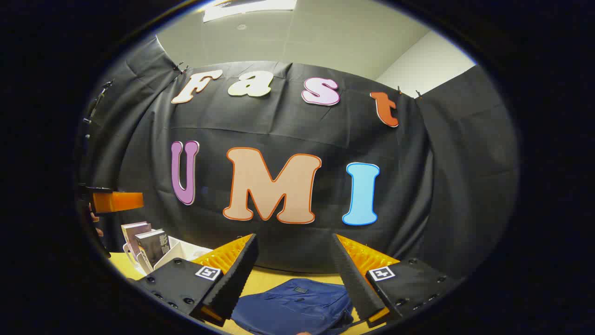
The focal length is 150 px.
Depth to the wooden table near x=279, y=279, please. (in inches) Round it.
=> 20
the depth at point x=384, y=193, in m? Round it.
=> 0.59
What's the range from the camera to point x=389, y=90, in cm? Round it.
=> 70
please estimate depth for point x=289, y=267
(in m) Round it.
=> 0.55
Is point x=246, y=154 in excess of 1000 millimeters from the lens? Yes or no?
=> No
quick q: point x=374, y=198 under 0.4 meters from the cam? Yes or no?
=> No
